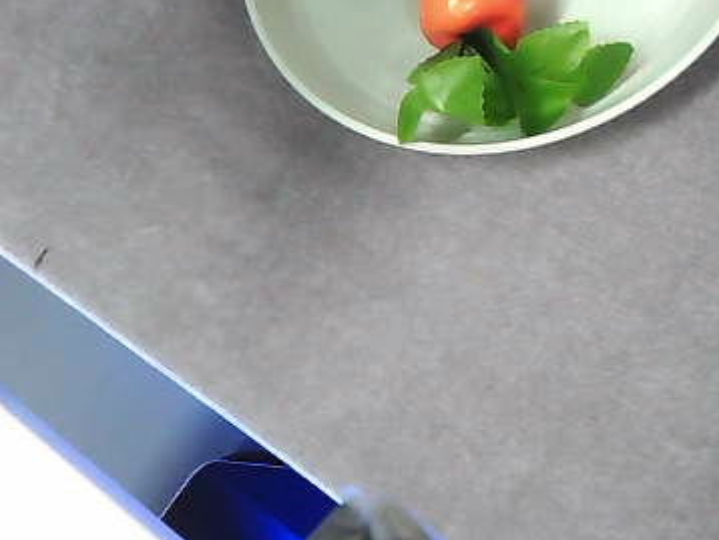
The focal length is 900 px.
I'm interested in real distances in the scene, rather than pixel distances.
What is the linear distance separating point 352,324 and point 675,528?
0.136m

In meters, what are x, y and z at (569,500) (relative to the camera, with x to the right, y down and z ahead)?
(0.072, 0.079, 0.305)

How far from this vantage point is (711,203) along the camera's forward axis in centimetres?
32.1

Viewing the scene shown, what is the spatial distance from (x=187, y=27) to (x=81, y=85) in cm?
5.4

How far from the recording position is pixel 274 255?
1.185 ft

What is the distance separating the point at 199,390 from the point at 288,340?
0.040 m

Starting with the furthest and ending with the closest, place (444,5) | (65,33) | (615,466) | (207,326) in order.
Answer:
(65,33)
(207,326)
(444,5)
(615,466)

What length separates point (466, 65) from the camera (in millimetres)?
311

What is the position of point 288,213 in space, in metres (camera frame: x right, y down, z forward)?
(-0.028, -0.022, 0.365)

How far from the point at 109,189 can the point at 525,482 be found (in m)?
0.211

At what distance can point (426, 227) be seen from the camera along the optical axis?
13.69 inches

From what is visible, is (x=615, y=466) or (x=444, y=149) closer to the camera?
(x=615, y=466)

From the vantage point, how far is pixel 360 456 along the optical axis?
329mm

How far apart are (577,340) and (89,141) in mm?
224

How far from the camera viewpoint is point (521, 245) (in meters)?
0.336

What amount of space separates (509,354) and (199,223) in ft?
0.453

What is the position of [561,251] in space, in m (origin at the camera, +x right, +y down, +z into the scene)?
(0.074, -0.007, 0.331)

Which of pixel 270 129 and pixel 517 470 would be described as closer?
pixel 517 470

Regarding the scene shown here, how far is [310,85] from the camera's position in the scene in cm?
35.9

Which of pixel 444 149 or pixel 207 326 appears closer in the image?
pixel 444 149

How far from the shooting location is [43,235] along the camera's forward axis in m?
0.391

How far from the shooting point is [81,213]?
0.390 m

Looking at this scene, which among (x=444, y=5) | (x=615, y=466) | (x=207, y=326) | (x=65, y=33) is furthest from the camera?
(x=65, y=33)
